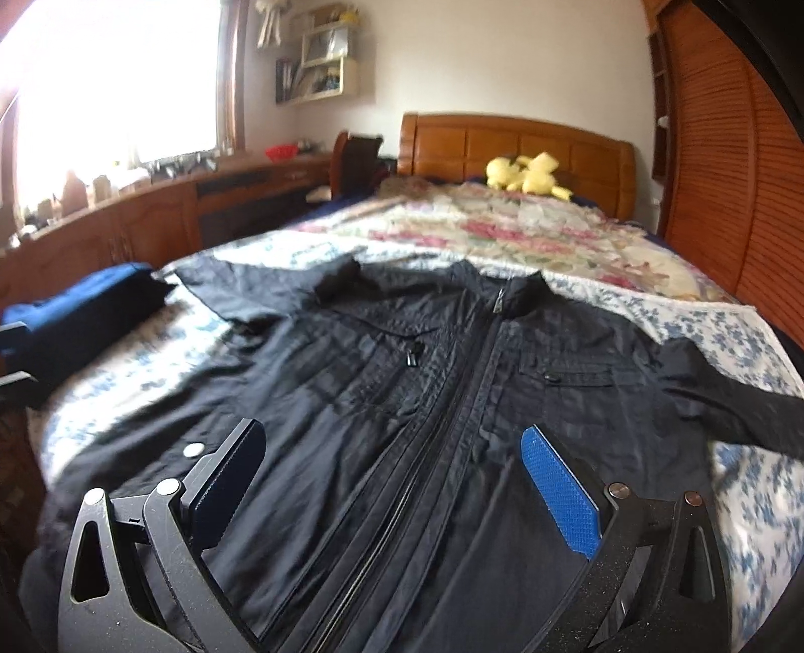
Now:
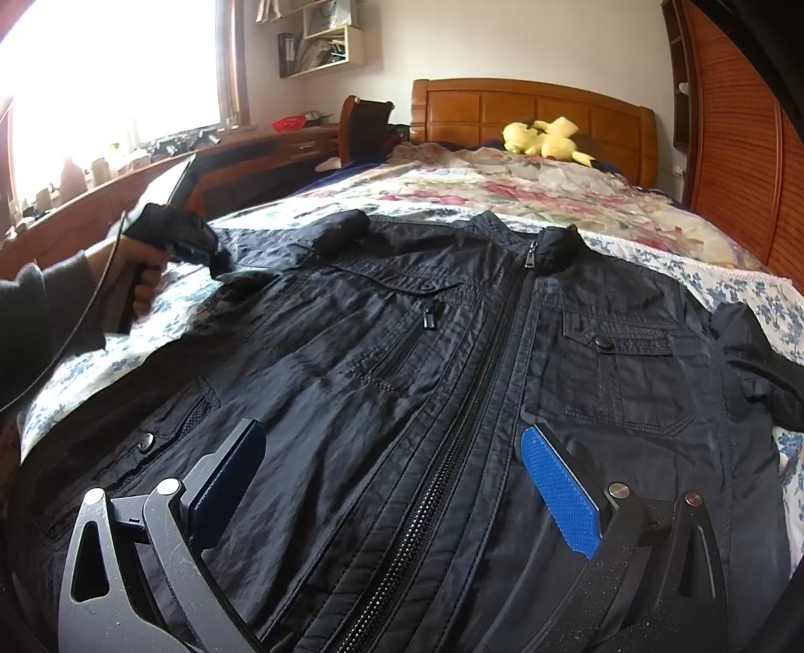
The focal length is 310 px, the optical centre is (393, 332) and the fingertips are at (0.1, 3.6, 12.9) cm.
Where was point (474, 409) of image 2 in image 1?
[444, 427]
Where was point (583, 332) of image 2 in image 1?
[536, 368]
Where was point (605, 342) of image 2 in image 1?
[554, 376]
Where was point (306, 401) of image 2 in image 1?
[323, 420]
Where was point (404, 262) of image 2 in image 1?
[392, 306]
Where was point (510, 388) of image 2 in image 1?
[472, 412]
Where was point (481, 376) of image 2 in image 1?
[450, 403]
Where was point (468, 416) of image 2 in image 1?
[439, 431]
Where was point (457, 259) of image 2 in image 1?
[436, 305]
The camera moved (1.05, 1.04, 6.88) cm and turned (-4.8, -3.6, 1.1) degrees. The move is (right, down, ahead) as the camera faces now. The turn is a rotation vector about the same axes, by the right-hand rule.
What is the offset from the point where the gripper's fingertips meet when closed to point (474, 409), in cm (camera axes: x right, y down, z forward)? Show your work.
In image 1: (444, 427)
Lens distortion: small
Corrected for the turn = (444, 427) rotated by (4.8, 3.6, -1.1) degrees = (464, 399)
Disparity in x = 464 - 474 = -10 px
Pixels from centre = 464 - 393 = 71 px
Depth = (focal length * move right - pixels from centre * move ahead) / disparity = (310 * 1.05 - 71 * 6.88) / (-10) = (325.5 - 488.48) / (-10) = -162.98 / (-10) = 16.3 cm
Right of the camera ~ 4.4 cm
Down from the camera ~ 4.2 cm
From the fingertips = (right, down, depth) - fingertips = (4.4, 4.2, 16.3) - (0.1, 3.6, 12.9) = (4.3, 0.6, 3.4) cm
Between the fingers? no
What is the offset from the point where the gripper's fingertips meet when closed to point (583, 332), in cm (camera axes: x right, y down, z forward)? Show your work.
In image 1: (536, 368)
Lens distortion: too large to triangulate
Depth by eye ~ 22.9 cm
Right of the camera ~ 16.3 cm
Down from the camera ~ 0.0 cm
From the fingertips = (right, down, depth) - fingertips = (16.3, 0.0, 22.9) - (0.1, 3.6, 12.9) = (16.2, -3.6, 10.0) cm
Between the fingers? no
